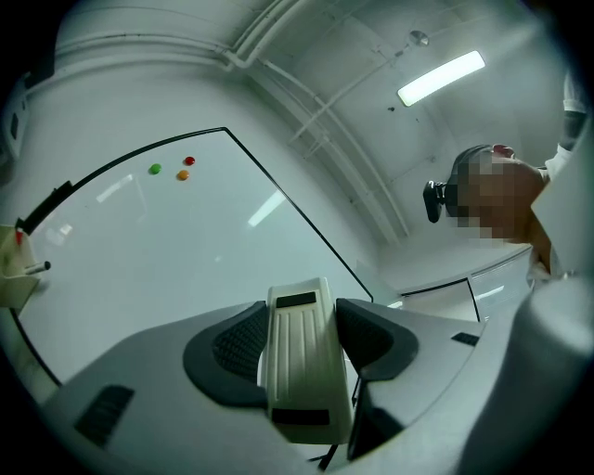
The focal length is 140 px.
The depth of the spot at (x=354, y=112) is 1.49 m.
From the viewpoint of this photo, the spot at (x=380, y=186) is 1.93 m away.
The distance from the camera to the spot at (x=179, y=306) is 0.22 m.
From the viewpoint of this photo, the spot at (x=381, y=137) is 1.55 m away.
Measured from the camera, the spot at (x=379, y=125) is 1.47 m away.
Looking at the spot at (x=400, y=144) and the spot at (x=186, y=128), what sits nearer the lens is the spot at (x=186, y=128).
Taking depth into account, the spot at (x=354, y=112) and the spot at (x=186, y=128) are 2.02 m apart.
